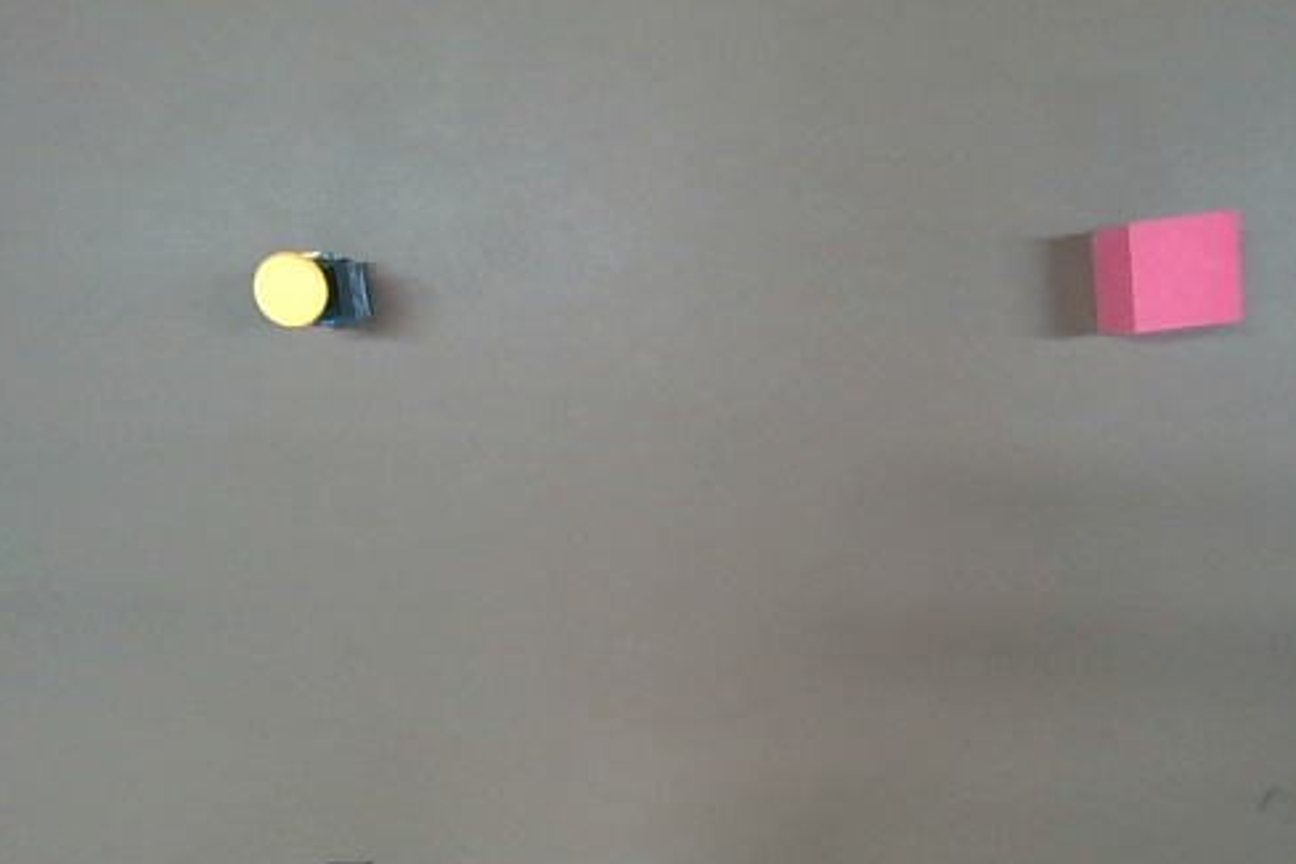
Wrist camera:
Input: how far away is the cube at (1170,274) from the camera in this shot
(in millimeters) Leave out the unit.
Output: 551
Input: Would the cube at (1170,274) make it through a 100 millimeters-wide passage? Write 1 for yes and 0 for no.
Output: 1
